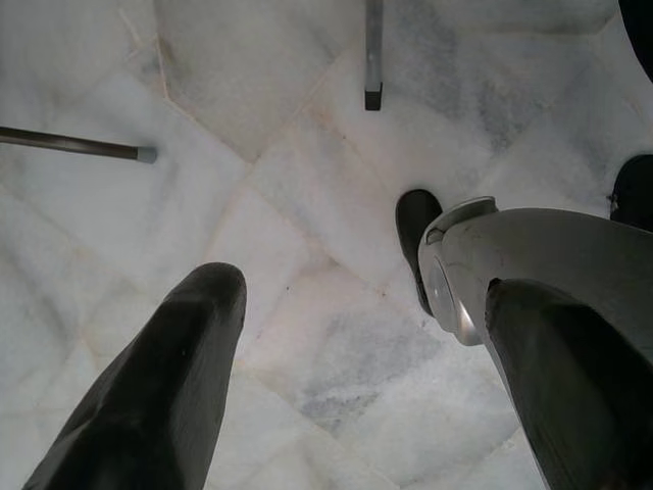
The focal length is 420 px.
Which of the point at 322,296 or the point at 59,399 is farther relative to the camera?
the point at 59,399

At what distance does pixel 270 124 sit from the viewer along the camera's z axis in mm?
623

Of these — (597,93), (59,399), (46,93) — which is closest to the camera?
(597,93)

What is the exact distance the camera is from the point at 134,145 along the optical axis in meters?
0.65

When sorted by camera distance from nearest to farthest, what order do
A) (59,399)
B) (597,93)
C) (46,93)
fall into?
1. (597,93)
2. (46,93)
3. (59,399)

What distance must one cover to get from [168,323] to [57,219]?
0.77 metres

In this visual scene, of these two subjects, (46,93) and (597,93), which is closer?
(597,93)

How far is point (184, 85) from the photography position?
627 millimetres

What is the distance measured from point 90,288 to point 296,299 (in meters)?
0.36

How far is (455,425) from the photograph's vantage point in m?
0.67

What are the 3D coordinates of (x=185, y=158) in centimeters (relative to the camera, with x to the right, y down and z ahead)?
(-22.8, -13.1, 64.8)

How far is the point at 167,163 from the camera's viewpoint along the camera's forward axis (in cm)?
65.3

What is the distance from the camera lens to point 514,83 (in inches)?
22.78

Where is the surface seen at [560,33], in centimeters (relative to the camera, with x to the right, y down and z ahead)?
(30.5, -28.1, 56.1)

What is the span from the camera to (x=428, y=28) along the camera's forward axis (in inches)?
22.68

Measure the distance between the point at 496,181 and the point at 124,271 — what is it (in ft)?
1.99

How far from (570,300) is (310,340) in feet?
1.95

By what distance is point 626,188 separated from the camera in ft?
1.91

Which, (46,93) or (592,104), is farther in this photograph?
(46,93)

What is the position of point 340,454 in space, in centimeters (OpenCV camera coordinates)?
(1.3, 35.9, 70.8)

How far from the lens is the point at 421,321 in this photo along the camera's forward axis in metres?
0.65

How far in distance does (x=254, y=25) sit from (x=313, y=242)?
1.071 feet

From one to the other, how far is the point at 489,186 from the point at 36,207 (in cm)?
73.4
